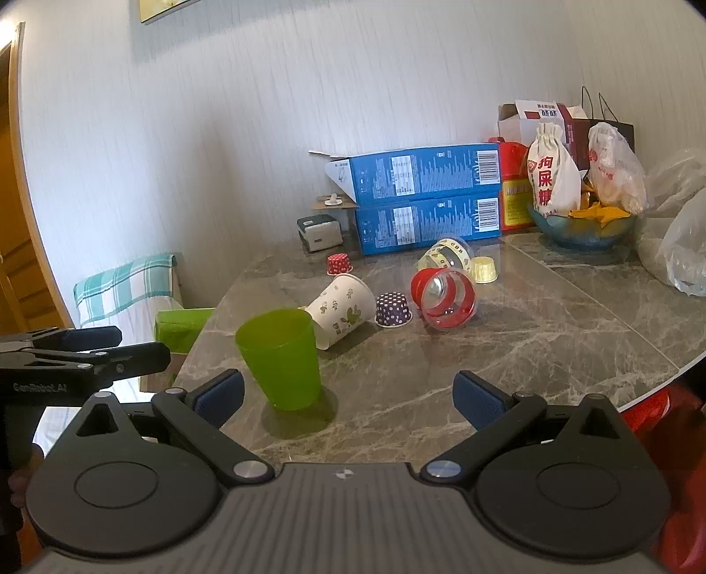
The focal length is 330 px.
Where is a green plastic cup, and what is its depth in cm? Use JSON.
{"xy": [292, 353], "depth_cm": 28.0}
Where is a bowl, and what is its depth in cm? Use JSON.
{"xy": [567, 232], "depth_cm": 49.3}
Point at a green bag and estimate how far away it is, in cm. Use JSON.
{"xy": [177, 327], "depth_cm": 58.6}
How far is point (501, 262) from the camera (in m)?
0.539
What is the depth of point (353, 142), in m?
0.834
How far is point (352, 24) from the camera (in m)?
0.689
